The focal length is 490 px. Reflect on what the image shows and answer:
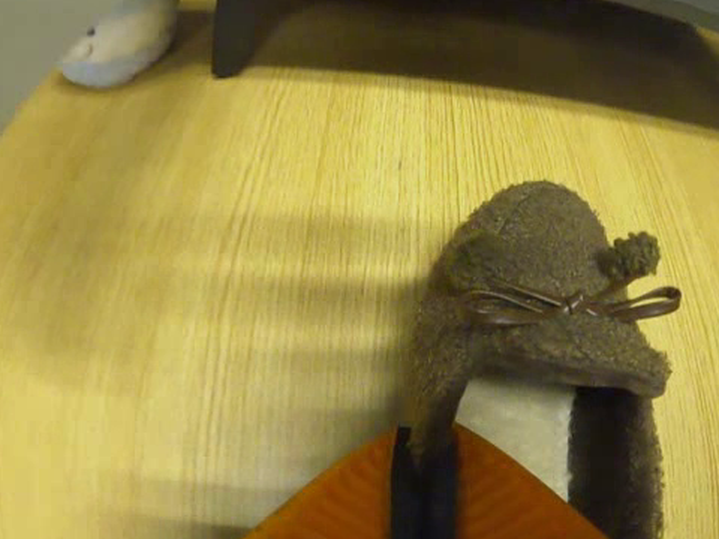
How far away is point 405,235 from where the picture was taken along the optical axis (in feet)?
0.86

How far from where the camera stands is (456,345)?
0.15 m

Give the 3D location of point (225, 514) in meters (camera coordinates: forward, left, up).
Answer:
(0.188, 0.065, -0.128)

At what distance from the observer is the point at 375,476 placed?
4.79 inches

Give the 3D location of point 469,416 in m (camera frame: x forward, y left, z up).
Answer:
(0.187, -0.044, -0.071)

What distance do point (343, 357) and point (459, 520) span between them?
138 millimetres

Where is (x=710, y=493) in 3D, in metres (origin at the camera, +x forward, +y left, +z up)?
(0.192, -0.192, -0.155)

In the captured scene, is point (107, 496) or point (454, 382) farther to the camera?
point (107, 496)

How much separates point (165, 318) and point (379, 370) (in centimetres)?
11.2

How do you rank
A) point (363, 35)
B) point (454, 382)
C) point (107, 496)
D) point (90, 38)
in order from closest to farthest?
point (454, 382) < point (107, 496) < point (90, 38) < point (363, 35)

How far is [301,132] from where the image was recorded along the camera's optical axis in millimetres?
293

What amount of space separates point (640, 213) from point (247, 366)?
0.872 ft

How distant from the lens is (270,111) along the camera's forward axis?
0.30 metres

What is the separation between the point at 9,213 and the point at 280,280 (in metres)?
0.20

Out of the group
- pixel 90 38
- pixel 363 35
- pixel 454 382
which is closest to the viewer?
pixel 454 382

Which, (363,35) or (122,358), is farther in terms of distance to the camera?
(363,35)

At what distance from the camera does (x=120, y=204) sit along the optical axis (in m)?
0.26

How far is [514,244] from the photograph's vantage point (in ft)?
0.58

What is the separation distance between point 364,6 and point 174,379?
36.4 centimetres

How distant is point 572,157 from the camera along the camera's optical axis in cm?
29.8

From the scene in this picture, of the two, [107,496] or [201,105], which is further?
[201,105]

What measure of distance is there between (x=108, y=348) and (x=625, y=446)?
0.24m

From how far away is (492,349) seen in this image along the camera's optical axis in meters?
0.15
